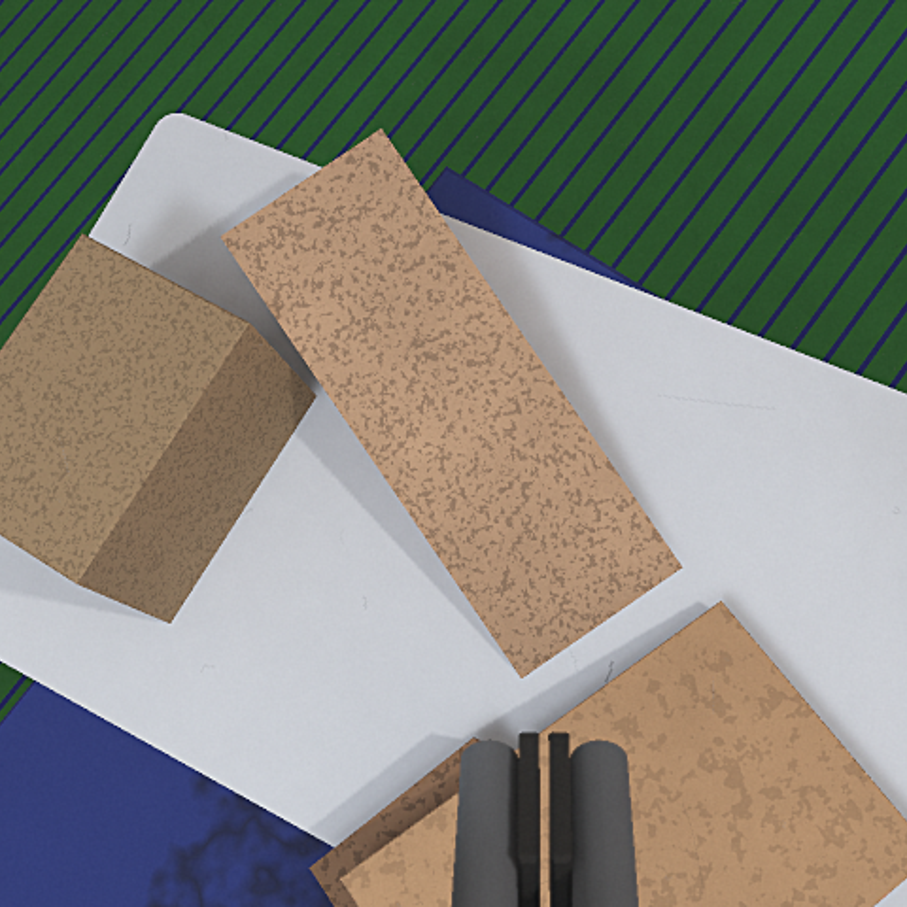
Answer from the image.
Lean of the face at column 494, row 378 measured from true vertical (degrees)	71
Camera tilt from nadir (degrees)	22
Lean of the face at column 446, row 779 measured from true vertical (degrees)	90
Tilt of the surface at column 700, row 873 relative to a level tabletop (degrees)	15
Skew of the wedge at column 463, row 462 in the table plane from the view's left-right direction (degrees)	58
